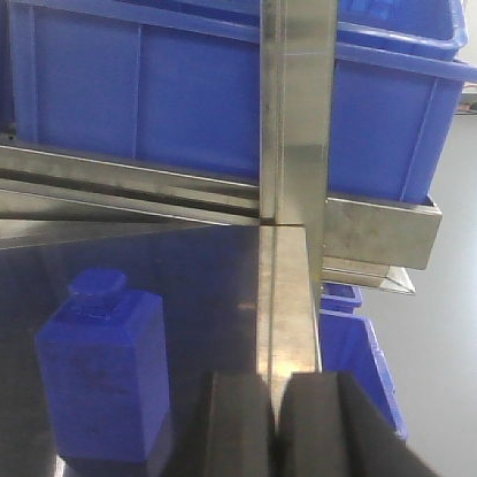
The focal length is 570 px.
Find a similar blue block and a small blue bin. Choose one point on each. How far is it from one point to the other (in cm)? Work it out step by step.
Similar blue block: at (100, 347), depth ~ 25.3 cm
Small blue bin: at (121, 79), depth ~ 56.7 cm
Gap across the image ~ 22.9 cm
Depth gap = 56.7 - 25.3 = 31.4 cm
Distance = sqrt(gap across the image**2 + depth gap**2) = sqrt(22.9**2 + 31.4**2) = 38.9 cm
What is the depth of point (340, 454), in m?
0.090
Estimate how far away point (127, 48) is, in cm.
55.3
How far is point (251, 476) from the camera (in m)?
0.083
